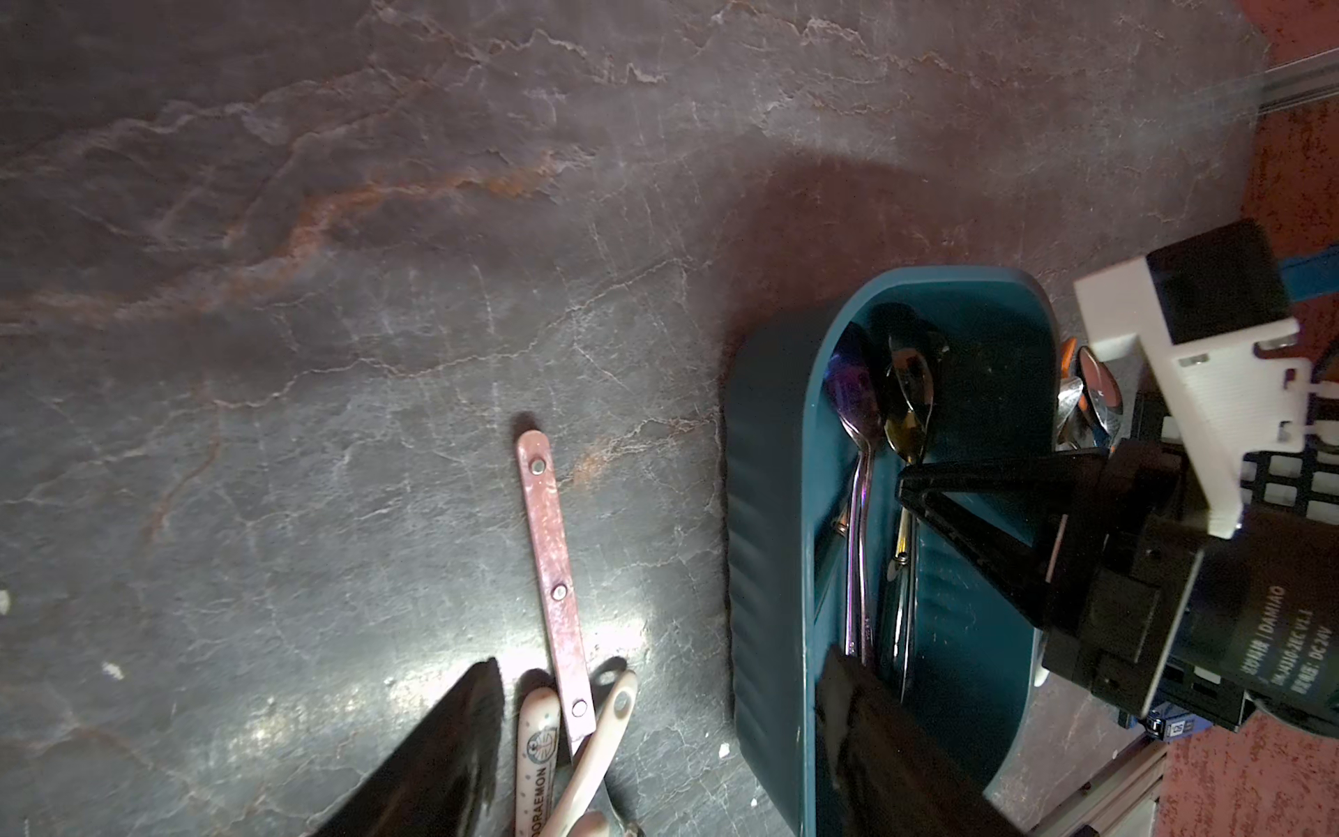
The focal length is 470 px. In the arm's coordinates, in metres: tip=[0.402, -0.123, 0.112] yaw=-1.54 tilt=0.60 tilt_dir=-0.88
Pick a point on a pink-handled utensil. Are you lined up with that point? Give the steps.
Pink-handled utensil: pixel (551, 552)
Going straight down, the gripper lands at: (550, 537)
Error right in the picture ≈ 0.000 m
Error up in the picture ≈ -0.005 m
Picture right, in the arm's axes = (cos(yaw), sin(yaw)) = (cos(-1.54), sin(-1.54)) = (0.031, -1.000)
Picture up, in the arm's axes = (-sin(yaw), cos(yaw)) = (1.000, 0.031)
Move = error right × picture right + error up × picture up = 0.000 × (0.031, -1.000) + (-0.005) × (1.000, 0.031) = (-0.005, 0.000) m
Target = tip + move = (0.402, -0.123) + (-0.005, 0.000) = (0.397, -0.123) m
Length of the move = √((-0.005)² + 0.000²) = 0.005 m
Lined up (within 0.02 m)? 0.005 < 0.02, so yes
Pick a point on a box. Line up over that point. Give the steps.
Box: pixel (768, 552)
Going straight down, the gripper lands at: (550, 537)
Error right in the picture ≈ 0.077 m
Error up in the picture ≈ -0.009 m
Picture right, in the arm's axes = (cos(yaw), sin(yaw)) = (cos(-1.54), sin(-1.54)) = (0.031, -1.000)
Picture up, in the arm's axes = (-sin(yaw), cos(yaw)) = (1.000, 0.031)
Move = error right × picture right + error up × picture up = 0.077 × (0.031, -1.000) + (-0.009) × (1.000, 0.031) = (-0.007, -0.077) m
Target = tip + move = (0.402, -0.123) + (-0.007, -0.077) = (0.395, -0.200) m
Length of the move = √((-0.007)² + (-0.077)²) = 0.077 m
Lined up before the move (within 0.02 m)? 0.077 ≥ 0.02, so no
